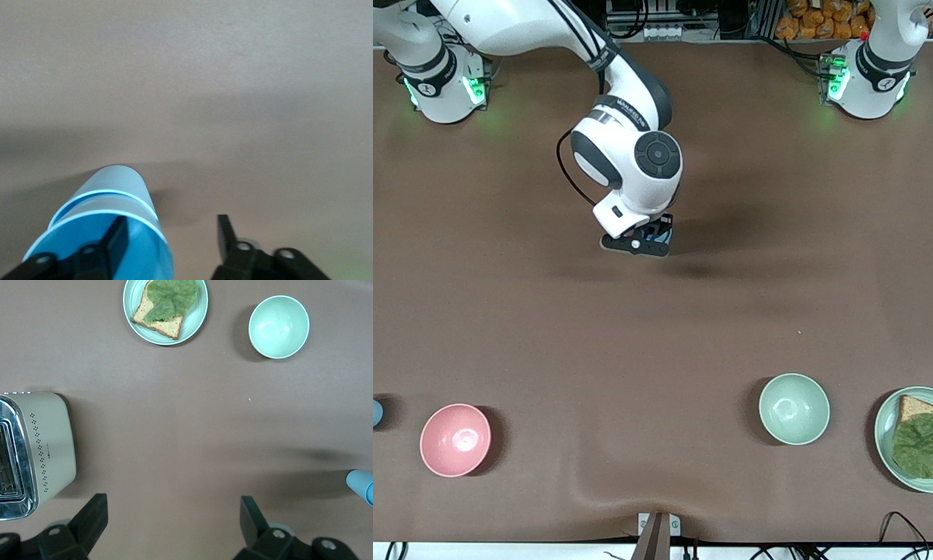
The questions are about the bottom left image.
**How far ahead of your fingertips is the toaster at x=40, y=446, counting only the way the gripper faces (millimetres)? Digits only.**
296

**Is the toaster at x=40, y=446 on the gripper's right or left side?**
left

